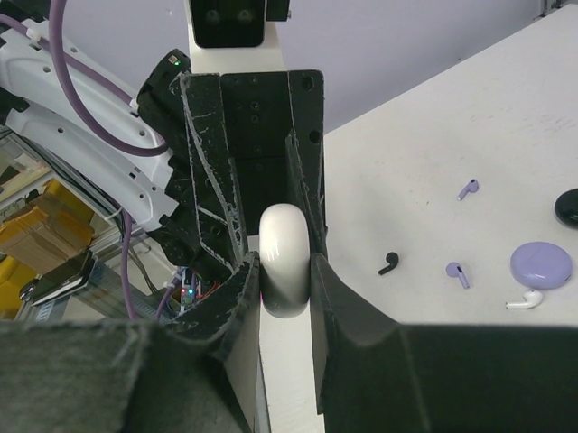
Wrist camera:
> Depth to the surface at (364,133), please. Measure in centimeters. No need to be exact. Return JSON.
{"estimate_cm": 64}
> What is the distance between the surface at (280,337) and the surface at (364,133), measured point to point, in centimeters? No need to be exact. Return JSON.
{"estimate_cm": 40}
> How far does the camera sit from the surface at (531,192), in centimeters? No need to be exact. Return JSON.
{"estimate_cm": 41}
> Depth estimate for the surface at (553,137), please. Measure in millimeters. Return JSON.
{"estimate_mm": 446}
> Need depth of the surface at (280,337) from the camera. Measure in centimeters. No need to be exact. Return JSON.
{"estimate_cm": 43}
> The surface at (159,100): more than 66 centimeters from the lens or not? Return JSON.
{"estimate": false}
